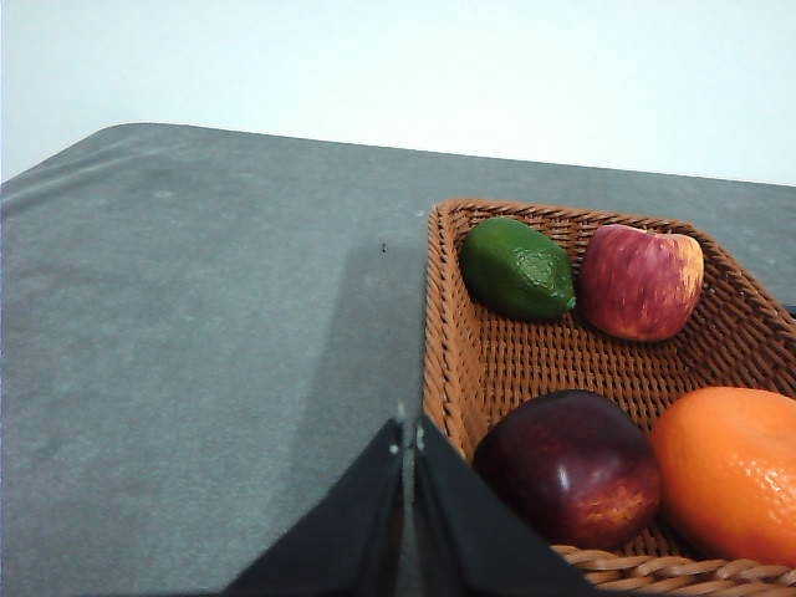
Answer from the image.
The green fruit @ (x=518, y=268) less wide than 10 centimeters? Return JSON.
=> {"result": true}
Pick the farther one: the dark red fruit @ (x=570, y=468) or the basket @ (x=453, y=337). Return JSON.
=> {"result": "basket"}
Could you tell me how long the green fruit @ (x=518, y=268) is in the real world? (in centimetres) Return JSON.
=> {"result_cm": 8.3}
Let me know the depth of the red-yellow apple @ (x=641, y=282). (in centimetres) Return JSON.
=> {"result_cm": 32.8}
